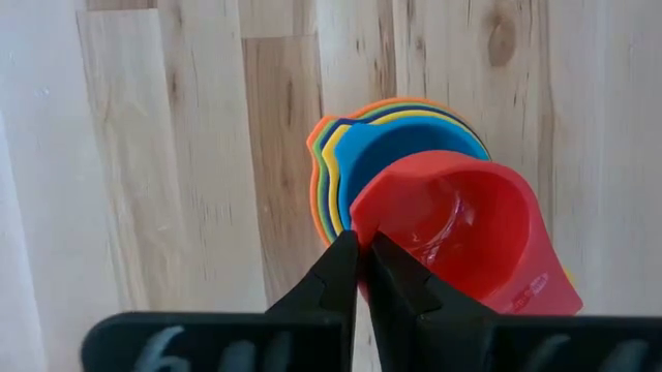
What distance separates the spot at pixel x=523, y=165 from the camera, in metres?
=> Its depth is about 0.210 m.
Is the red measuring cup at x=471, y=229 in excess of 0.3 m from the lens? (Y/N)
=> N.
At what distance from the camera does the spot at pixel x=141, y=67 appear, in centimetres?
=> 18.8 cm.
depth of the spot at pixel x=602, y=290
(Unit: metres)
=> It's roughly 0.224 m from the lens.
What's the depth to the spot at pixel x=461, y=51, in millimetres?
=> I'd say 200 mm.
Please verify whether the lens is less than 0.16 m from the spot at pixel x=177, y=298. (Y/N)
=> N.
